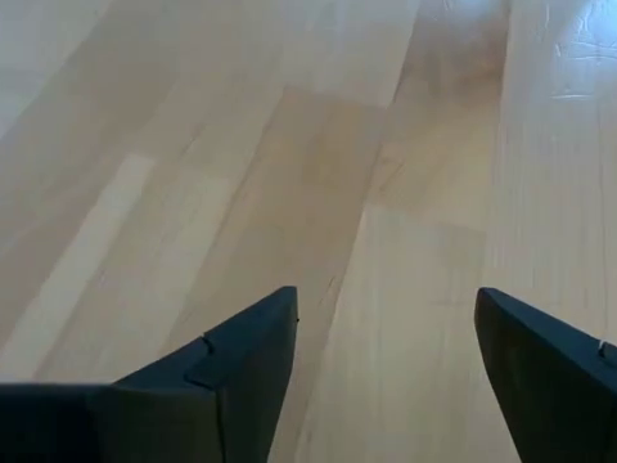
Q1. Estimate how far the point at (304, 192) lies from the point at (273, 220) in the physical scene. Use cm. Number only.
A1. 1.7

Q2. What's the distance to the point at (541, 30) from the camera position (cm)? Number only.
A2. 21.2

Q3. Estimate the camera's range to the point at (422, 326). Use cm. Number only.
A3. 13.8

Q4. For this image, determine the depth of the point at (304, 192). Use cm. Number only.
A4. 16.3

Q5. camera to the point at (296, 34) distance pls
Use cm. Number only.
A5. 20.6

